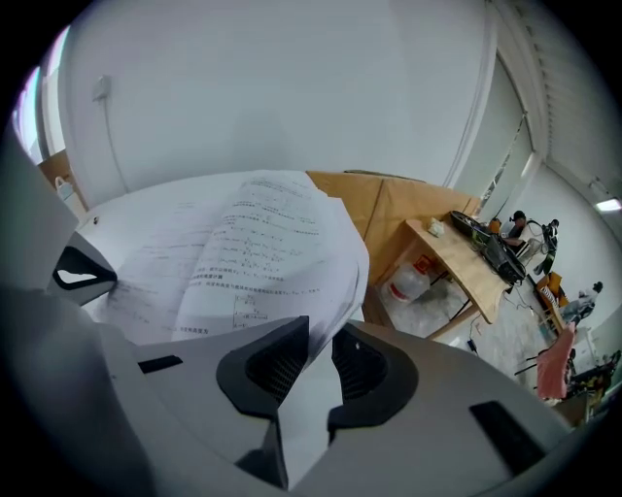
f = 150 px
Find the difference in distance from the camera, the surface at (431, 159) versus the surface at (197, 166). 0.246 m.
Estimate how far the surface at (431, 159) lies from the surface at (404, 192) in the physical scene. 0.322 m.
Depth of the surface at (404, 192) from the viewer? 0.738 m.
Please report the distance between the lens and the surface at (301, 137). 0.494 m.
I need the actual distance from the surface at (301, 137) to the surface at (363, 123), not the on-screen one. 0.277 m.
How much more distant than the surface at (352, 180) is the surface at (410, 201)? 0.188 m.
